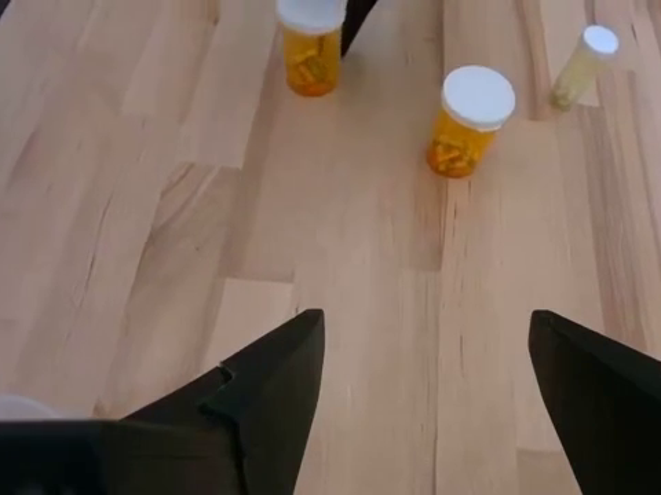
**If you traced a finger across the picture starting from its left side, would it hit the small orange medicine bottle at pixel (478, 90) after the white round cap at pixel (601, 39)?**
No.

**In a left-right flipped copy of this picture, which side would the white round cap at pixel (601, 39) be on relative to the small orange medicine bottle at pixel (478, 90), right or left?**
Left.

